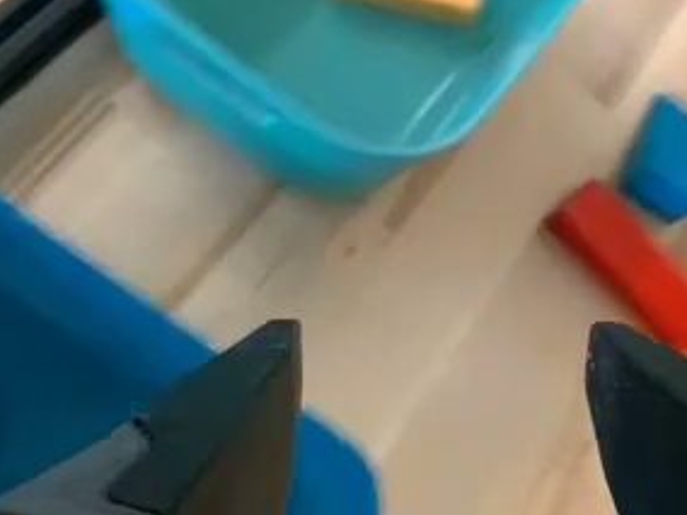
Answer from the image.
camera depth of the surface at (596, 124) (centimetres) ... 33.5
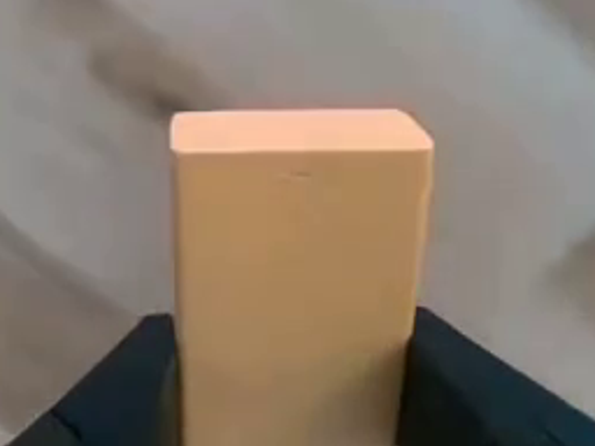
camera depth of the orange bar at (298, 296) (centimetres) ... 9.1
